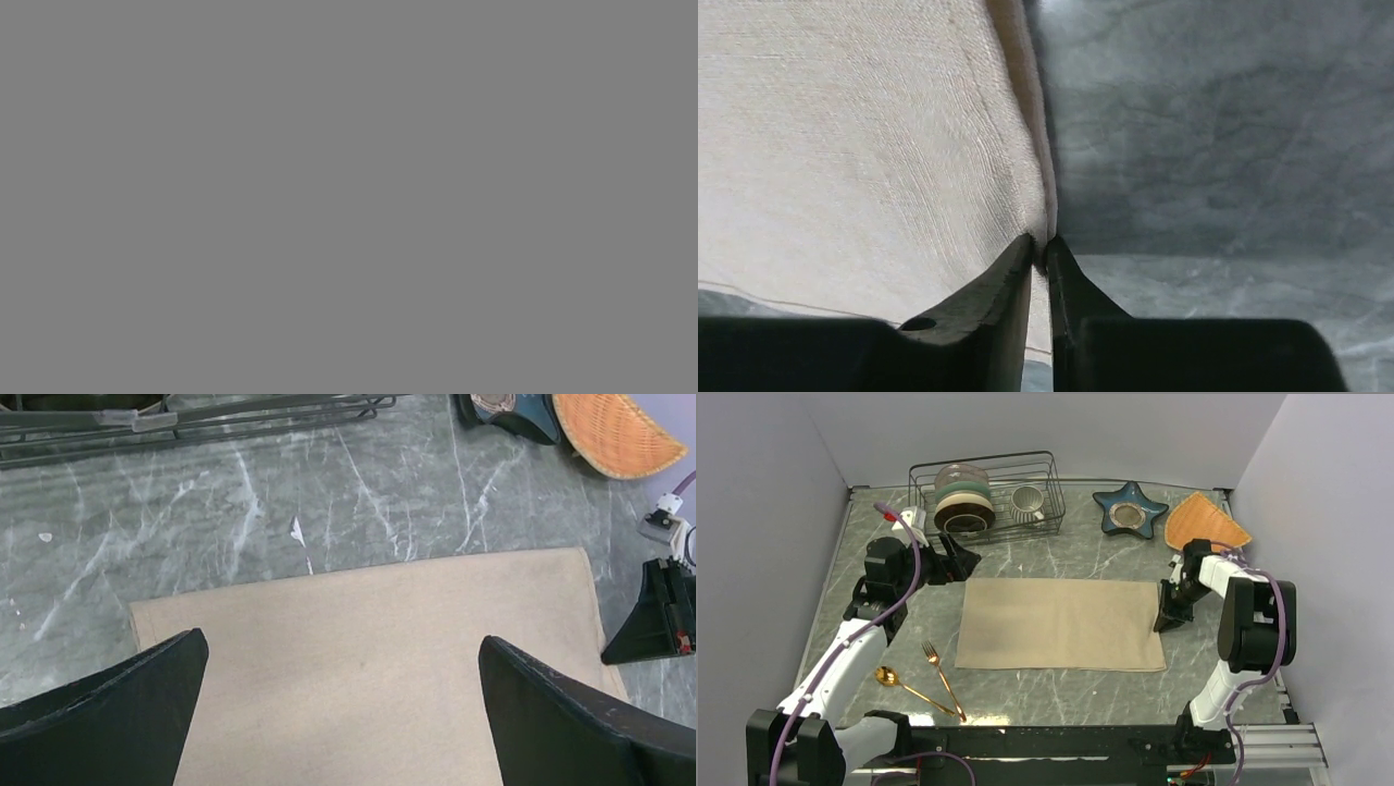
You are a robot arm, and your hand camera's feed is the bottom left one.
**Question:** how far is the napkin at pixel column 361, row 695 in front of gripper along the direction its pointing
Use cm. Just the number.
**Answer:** 9.5

